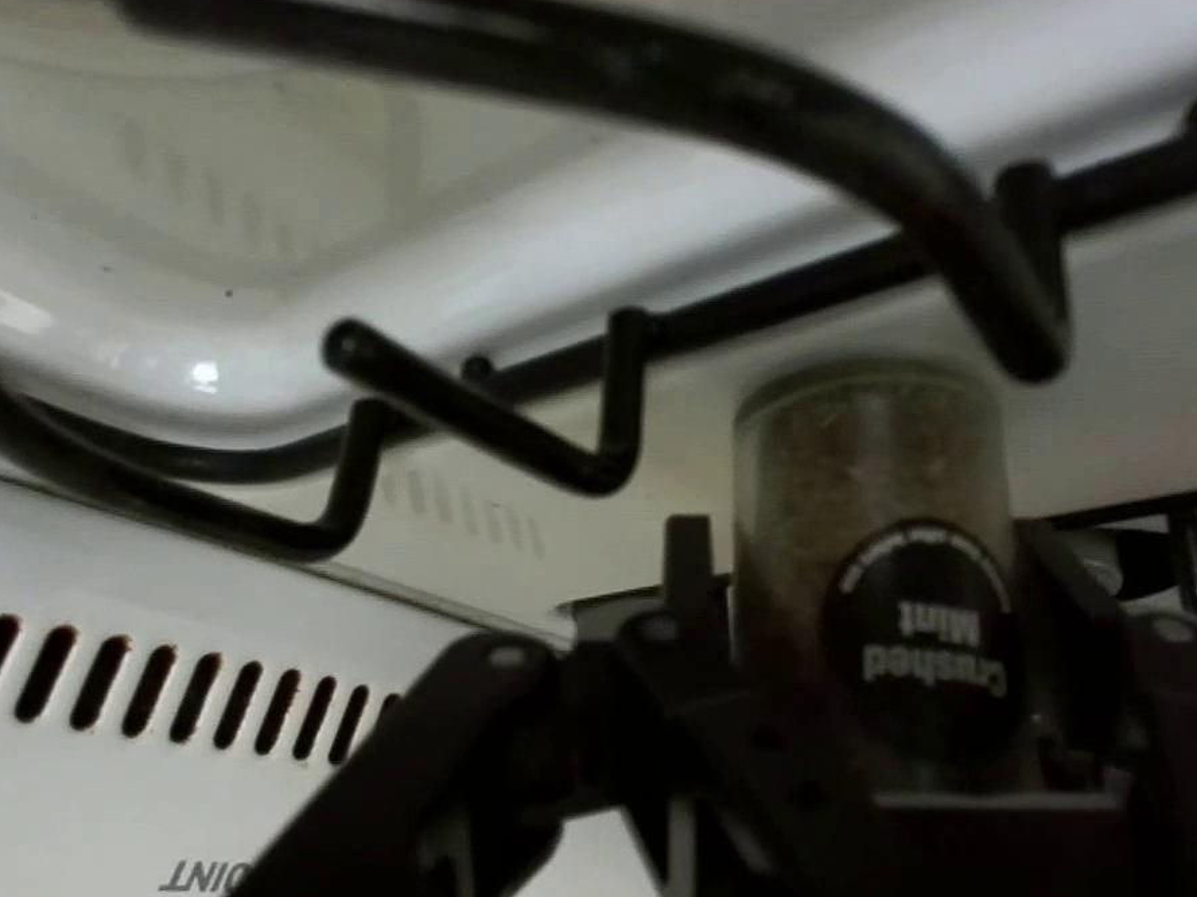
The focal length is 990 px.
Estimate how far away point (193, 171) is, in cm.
15.5
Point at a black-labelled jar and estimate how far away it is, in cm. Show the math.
Location: (875, 552)
Edge pixels: (735, 575), (1010, 575)
Apparent size = 1010 - 735 = 275 px
Real size ≈ 4.0 cm
Depth = focal length * real size / apparent size = 990 * 4.0 / 275 = 14.4 cm
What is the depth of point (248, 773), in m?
0.239
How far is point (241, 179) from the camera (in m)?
0.157
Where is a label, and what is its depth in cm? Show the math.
Location: (917, 633)
Edge pixels: (892, 525), (949, 758)
Apparent size = sqrt((949 - 892)^2 + (758 - 525)^2) = 240 px
Real size ≈ 3.2 cm
Depth = focal length * real size / apparent size = 990 * 3.2 / 240 = 13.2 cm
